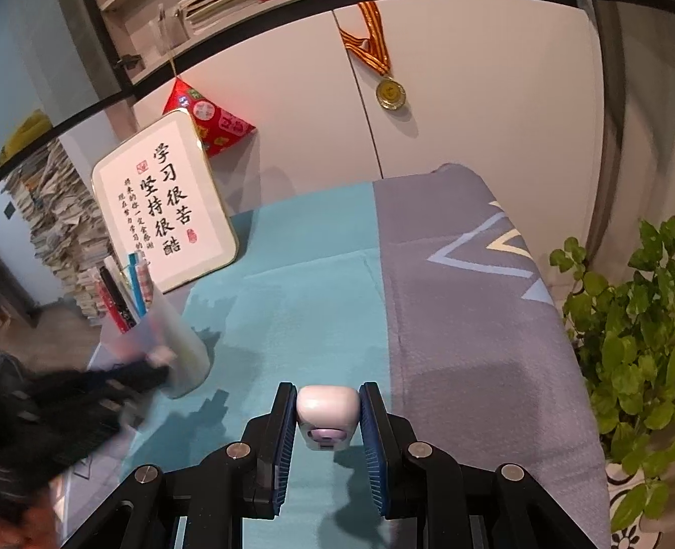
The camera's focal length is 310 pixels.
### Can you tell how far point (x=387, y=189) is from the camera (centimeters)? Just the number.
44.2

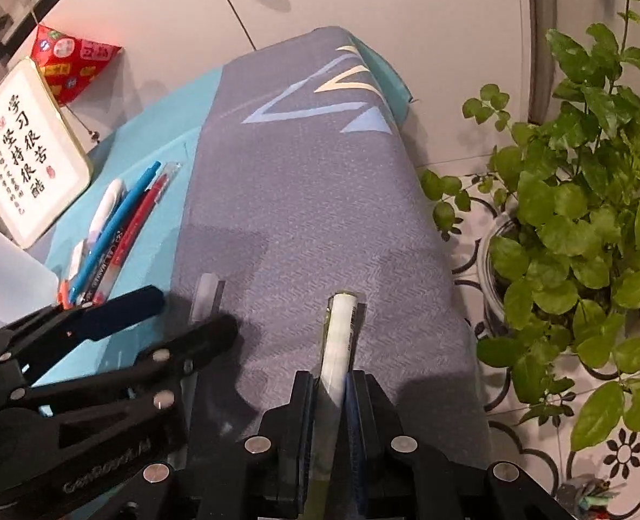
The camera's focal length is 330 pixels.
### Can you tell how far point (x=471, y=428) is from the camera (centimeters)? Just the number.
10.1

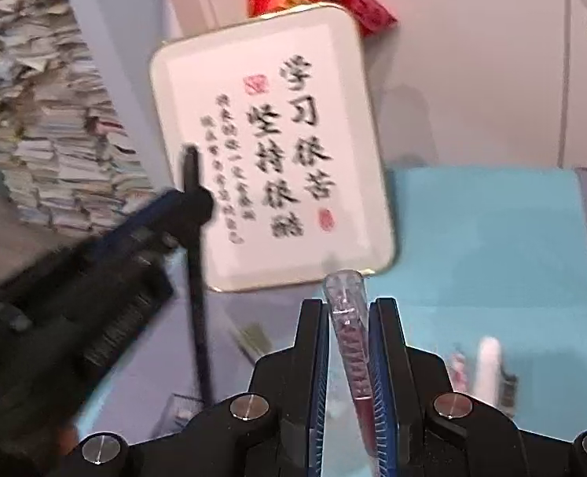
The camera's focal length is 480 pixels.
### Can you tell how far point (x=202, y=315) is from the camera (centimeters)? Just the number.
23.2

